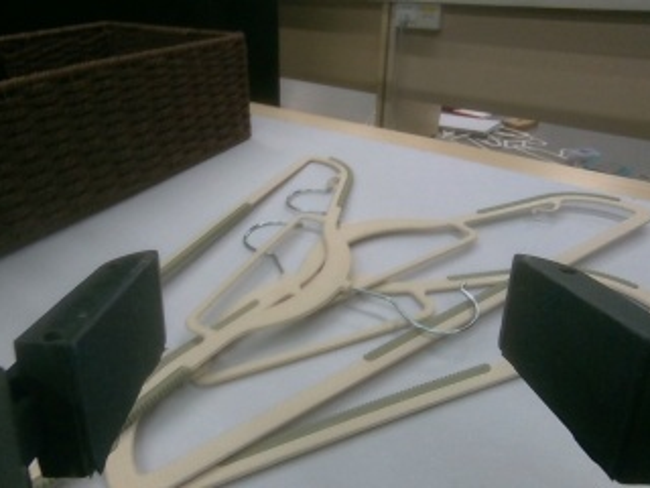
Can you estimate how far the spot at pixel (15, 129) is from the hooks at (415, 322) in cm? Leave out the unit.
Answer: 31.8
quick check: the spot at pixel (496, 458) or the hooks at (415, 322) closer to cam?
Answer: spot at pixel (496, 458)
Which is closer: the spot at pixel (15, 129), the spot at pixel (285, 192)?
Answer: spot at pixel (15, 129)
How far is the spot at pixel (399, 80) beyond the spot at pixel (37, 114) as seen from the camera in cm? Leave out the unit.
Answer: 140.2
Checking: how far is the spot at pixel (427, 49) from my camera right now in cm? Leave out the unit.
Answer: 159.5
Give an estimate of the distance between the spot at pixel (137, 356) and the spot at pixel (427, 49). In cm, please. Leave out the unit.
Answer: 171.8
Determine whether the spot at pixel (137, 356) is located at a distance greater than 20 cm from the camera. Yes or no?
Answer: No
